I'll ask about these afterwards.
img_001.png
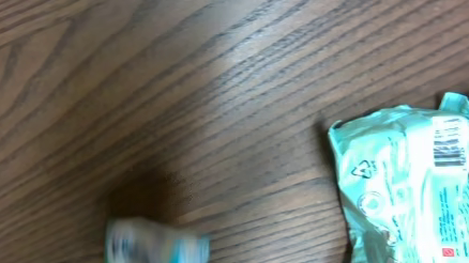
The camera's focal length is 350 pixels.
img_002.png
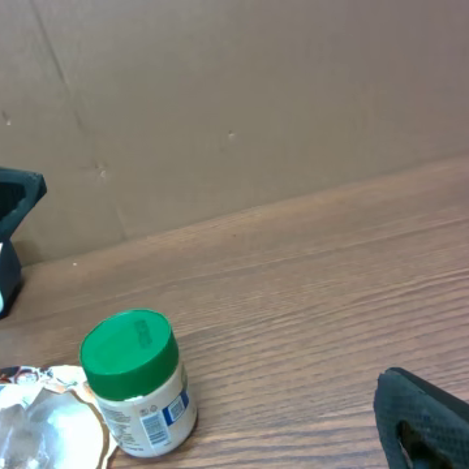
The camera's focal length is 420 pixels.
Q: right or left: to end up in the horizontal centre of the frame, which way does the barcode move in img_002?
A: Right
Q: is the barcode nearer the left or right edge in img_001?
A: Right
